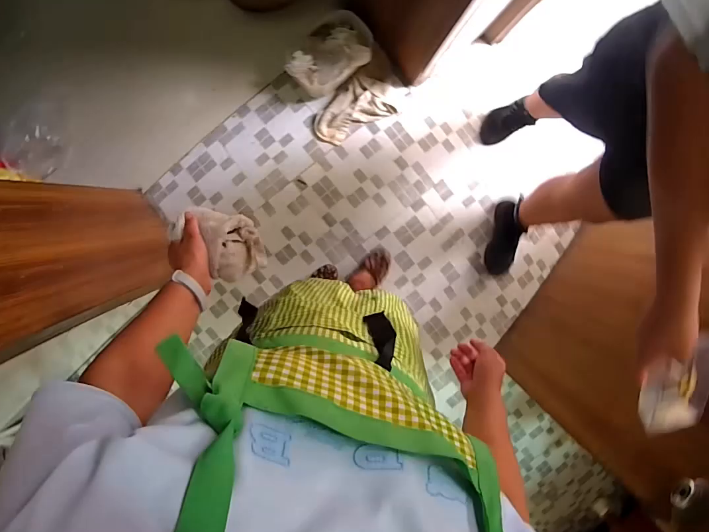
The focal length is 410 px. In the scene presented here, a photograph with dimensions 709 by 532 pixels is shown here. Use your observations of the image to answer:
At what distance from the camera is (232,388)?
23.8 centimetres

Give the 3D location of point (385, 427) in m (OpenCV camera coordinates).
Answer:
(0.021, 0.107, 0.256)

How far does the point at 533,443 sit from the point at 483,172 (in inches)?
45.53

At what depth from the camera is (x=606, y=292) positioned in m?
0.998

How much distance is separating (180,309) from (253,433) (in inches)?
11.14

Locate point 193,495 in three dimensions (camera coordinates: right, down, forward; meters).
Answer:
(-0.079, 0.117, 0.170)

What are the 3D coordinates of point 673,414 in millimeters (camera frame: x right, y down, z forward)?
(405, 199, 376)

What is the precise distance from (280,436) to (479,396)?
16.16 inches

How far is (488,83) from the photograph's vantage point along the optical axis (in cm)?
128.8

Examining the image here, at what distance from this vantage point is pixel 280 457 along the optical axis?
8.59 inches

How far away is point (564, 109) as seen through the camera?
0.730 m

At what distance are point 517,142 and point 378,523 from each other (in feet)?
4.431

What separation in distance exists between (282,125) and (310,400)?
3.839ft

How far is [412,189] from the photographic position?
1338 mm

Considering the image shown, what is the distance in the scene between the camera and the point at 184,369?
261 mm

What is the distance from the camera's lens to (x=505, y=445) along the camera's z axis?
46.9cm

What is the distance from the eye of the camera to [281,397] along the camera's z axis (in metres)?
0.249
